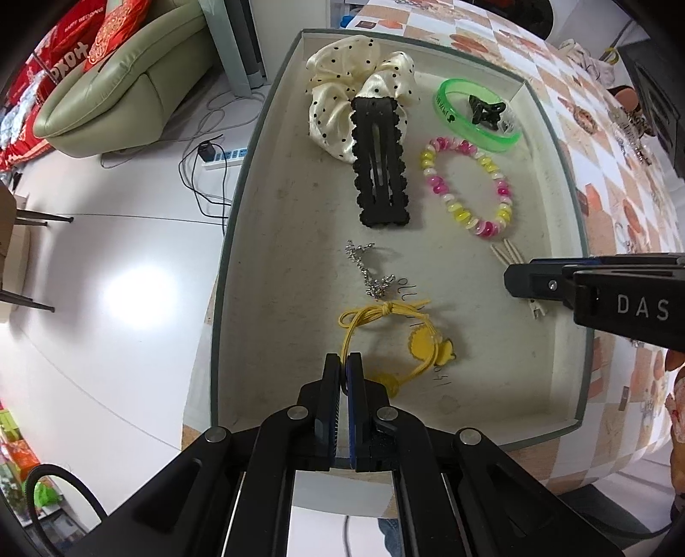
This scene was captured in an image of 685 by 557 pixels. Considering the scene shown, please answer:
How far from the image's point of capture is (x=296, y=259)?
139 millimetres

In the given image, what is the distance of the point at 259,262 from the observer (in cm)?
13.7

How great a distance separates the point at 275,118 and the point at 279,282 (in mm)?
105

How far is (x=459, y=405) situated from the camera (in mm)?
131

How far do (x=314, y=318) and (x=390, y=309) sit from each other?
1.53 inches

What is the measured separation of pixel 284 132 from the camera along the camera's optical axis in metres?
0.15

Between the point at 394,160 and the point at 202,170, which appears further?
the point at 202,170

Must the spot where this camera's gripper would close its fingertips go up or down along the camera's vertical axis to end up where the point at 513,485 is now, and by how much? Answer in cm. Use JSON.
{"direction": "down", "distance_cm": 1.6}

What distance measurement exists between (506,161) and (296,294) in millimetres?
182

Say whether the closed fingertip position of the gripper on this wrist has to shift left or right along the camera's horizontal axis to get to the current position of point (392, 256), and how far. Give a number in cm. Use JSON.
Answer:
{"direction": "right", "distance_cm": 2.6}

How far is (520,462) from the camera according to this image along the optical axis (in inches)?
4.95

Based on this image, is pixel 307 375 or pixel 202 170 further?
pixel 202 170

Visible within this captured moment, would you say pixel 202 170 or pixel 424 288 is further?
pixel 202 170

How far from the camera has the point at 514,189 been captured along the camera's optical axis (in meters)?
0.15

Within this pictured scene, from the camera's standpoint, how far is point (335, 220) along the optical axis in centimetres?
14.3

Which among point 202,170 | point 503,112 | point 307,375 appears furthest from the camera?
point 202,170

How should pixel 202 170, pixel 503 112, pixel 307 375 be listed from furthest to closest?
pixel 202 170 > pixel 503 112 > pixel 307 375

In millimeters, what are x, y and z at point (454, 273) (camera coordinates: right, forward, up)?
(61, 141, 11)

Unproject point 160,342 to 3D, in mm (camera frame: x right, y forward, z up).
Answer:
(-589, 681, -159)

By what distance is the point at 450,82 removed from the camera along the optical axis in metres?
0.15

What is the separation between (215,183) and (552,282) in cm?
91.4

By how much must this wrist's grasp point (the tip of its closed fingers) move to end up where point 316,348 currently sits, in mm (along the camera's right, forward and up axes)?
(-15, 1, 7)

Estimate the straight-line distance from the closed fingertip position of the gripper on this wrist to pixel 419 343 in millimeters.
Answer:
40

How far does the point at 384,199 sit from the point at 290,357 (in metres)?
0.10

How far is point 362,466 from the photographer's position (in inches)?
2.59

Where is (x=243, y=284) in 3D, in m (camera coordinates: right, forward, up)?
(-0.050, 0.125, 0.004)

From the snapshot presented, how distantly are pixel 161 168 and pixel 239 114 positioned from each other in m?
0.37
